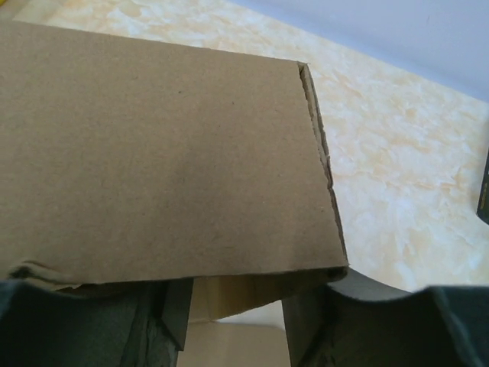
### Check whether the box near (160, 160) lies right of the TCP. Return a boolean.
False

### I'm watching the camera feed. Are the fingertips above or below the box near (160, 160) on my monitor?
Below

